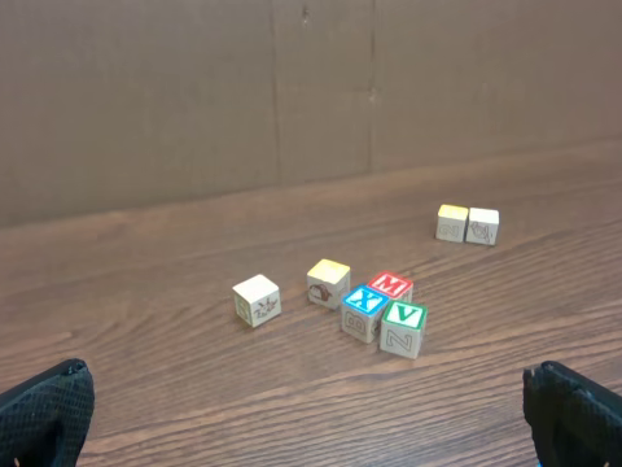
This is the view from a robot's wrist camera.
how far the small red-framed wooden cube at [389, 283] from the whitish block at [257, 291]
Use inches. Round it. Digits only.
4

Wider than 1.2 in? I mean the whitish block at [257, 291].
yes

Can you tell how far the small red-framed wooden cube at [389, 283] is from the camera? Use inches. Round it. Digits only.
14

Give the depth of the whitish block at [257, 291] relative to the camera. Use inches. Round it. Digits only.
14

